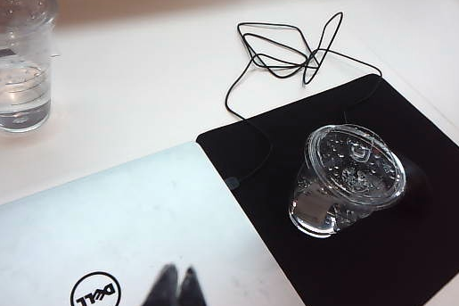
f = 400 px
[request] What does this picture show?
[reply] A white table holds a silver Dell laptop, a black mat, a thin black cable and two clear plastic cups, with dark gripper tips at the bottom edge.
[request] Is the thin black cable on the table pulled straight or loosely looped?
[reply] The cable is loosely looped.
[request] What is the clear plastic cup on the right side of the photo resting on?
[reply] It is resting on a flat black mat.
[request] What width must the gripper clear to close on the cup at (345, 181)? Answer in centimetres.
[reply] Edge to edge, the cup at (345, 181) spans 11.1 cm.
